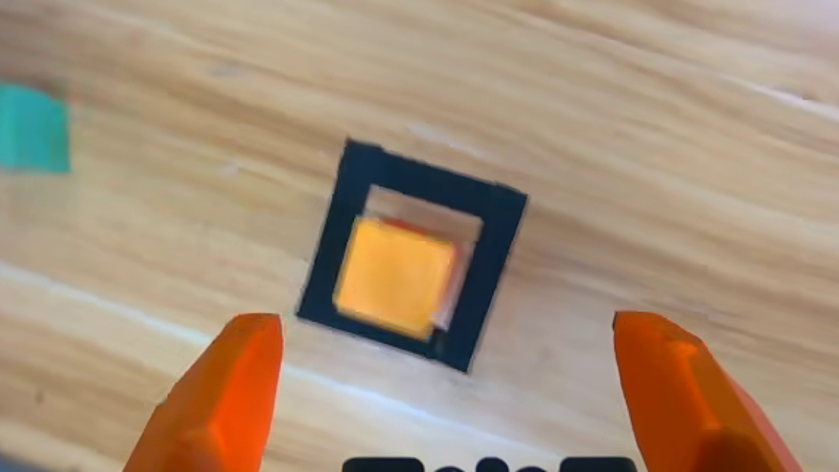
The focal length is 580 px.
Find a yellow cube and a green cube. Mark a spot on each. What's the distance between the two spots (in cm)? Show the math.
Yellow cube: pixel (394, 278), depth: about 23.5 cm
Green cube: pixel (8, 127), depth: about 28.4 cm
Offset across the image: about 21.1 cm
Depth offset = 28.4 - 23.5 = 4.9 cm
Total distance = sqrt(offset across the image^2 + depth offset^2) = sqrt(21.1^2 + 4.9^2) = 21.7 cm
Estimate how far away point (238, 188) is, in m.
0.32
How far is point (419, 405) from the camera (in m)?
0.32
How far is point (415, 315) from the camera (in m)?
0.23
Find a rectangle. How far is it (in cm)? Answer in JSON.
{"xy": [497, 252], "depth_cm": 30.9}
